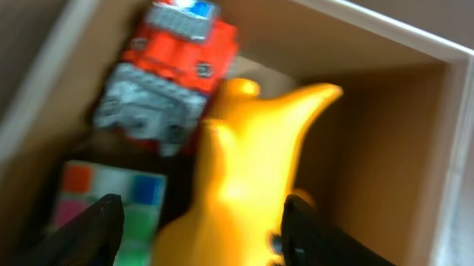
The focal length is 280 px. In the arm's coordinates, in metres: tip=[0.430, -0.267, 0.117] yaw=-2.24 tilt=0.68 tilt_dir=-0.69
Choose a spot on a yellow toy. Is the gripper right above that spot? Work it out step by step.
Yellow toy: pixel (256, 127)
Spot straight below the gripper: (193, 199)
Offset right in the image ~ 0.031 m
Offset up in the image ~ 0.035 m
Image right, in the arm's axes = (cos(yaw), sin(yaw)) = (cos(-2.24), sin(-2.24)) = (-0.620, -0.784)
Image up, in the arm's axes = (-sin(yaw), cos(yaw)) = (0.784, -0.620)
Move = offset right * image right + offset up * image up = 0.031 * (-0.620, -0.784) + 0.035 * (0.784, -0.620) = (0.008, -0.046) m
Target = tip + move = (0.430, -0.267) + (0.008, -0.046) = (0.438, -0.313) m
Distance to move = sqrt(0.008**2 + (-0.046)**2) = 0.047 m
Lined up (within 0.02 m)? 0.047 >= 0.02, so no
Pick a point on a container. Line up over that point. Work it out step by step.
Container: pixel (388, 143)
Spot straight below the gripper: (193, 199)
Offset right in the image ~ 0.117 m
Offset up in the image ~ 0.030 m
Image right, in the arm's axes = (cos(yaw), sin(yaw)) = (cos(-2.24), sin(-2.24)) = (-0.620, -0.784)
Image up, in the arm's axes = (-sin(yaw), cos(yaw)) = (0.784, -0.620)
Move = offset right * image right + offset up * image up = 0.117 * (-0.620, -0.784) + 0.030 * (0.784, -0.620) = (-0.049, -0.110) m
Target = tip + move = (0.430, -0.267) + (-0.049, -0.110) = (0.381, -0.377) m
Distance to move = sqrt((-0.049)**2 + (-0.110)**2) = 0.120 m
Lined up before moving (within 0.02 m)? 0.120 >= 0.02, so no
